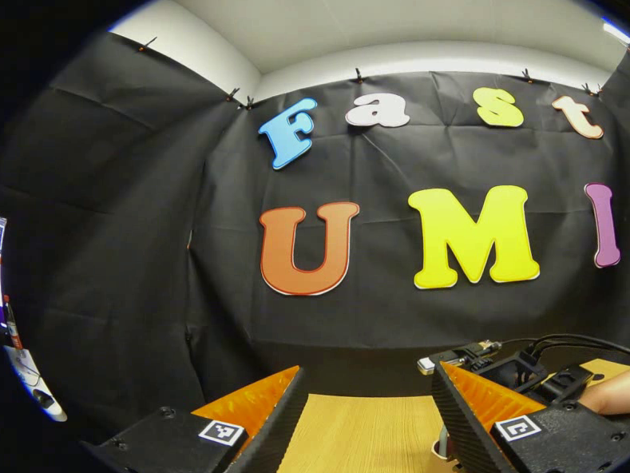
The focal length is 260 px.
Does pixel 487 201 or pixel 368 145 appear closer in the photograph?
pixel 487 201

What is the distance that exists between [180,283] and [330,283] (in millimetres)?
414

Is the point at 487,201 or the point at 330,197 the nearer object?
the point at 487,201

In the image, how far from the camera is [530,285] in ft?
1.50

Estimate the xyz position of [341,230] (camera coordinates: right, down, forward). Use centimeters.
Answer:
(6.7, -1.8, 65.9)

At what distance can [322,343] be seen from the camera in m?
0.58

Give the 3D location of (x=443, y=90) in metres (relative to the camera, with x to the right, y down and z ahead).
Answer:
(0.423, -0.633, 0.712)

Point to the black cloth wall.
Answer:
(103, 207)

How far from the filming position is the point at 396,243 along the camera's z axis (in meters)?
0.61

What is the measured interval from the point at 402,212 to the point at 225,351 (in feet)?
2.11

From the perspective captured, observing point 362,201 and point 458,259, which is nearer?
point 458,259

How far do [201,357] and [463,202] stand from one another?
0.86 meters

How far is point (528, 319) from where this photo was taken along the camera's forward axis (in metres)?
0.43

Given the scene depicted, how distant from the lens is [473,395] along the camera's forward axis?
78 mm

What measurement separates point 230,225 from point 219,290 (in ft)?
0.68

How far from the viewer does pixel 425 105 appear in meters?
0.72

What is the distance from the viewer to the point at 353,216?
0.66 meters

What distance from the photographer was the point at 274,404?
0.300 feet
